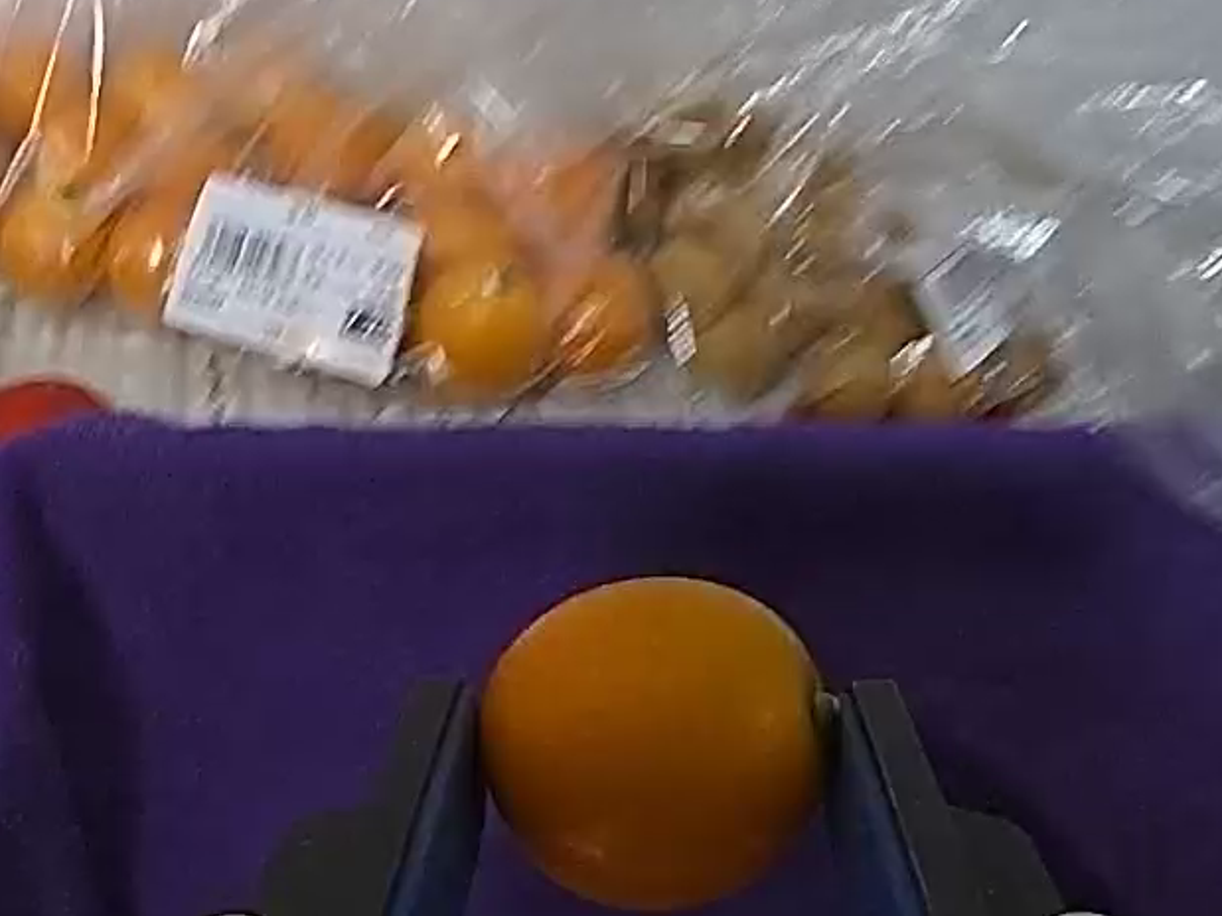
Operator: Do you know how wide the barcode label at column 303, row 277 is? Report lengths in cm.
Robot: 4.0 cm
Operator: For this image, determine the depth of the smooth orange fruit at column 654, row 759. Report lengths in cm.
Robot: 11.3 cm
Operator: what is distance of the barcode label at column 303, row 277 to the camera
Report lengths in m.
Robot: 0.275 m
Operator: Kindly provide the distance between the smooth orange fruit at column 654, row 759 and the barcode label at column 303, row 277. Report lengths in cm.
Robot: 19.3 cm
